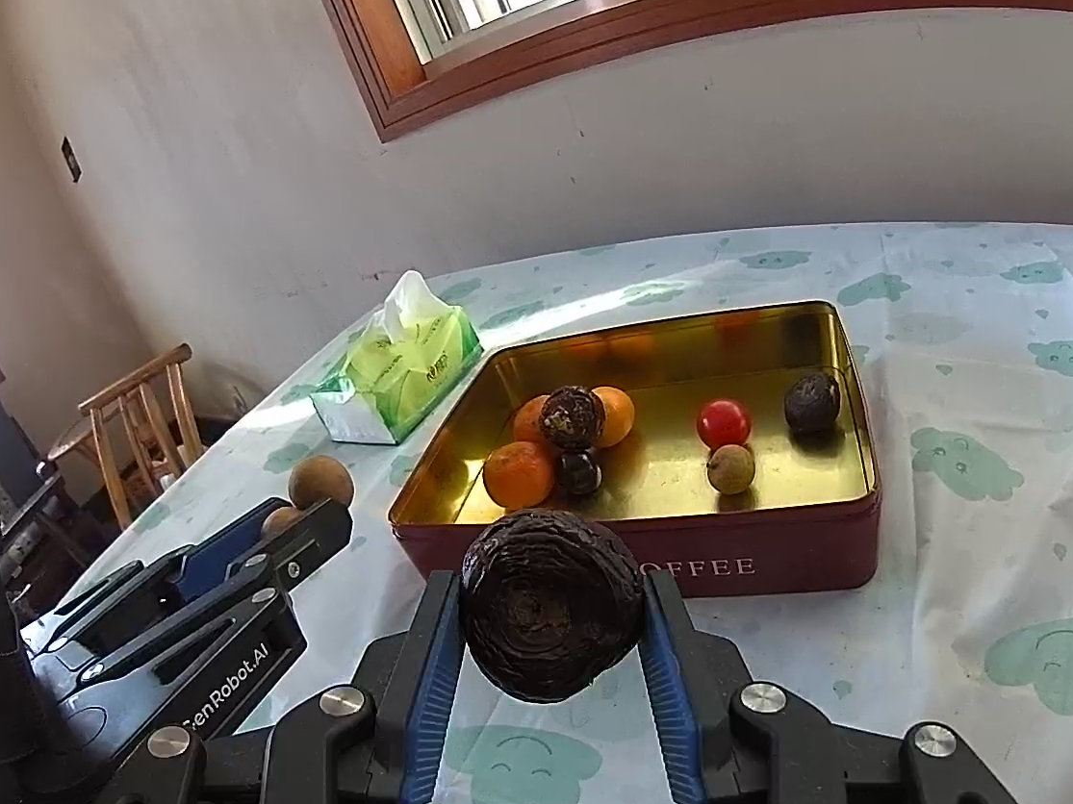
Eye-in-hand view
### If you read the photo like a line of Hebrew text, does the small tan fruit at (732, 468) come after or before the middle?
Before

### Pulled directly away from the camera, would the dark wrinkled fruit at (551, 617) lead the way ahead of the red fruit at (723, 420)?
No

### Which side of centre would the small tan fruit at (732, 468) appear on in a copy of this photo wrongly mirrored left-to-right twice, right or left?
Right

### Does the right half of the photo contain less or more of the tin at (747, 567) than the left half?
More

